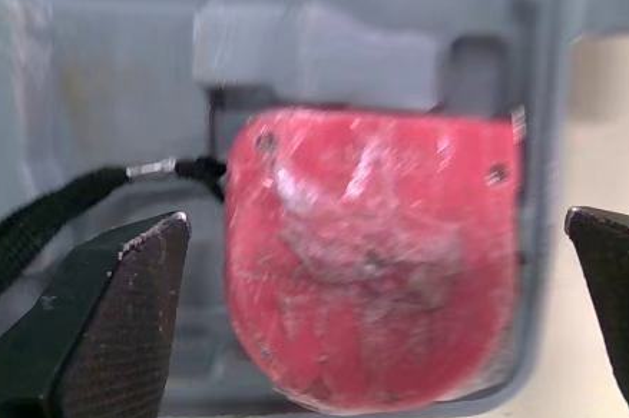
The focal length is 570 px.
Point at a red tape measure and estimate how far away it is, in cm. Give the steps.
Location: (373, 261)
Endpoints: (365, 412), (374, 112)
Span in the image = sqrt((374 - 365)^2 + (412 - 112)^2) = 300 px
True span: about 5.7 cm
Distance = focal length * true span / span in the image = 570 * 5.7 / 300 = 10.8 cm
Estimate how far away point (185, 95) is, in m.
0.115
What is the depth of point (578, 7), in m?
0.108
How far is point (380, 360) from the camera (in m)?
0.105
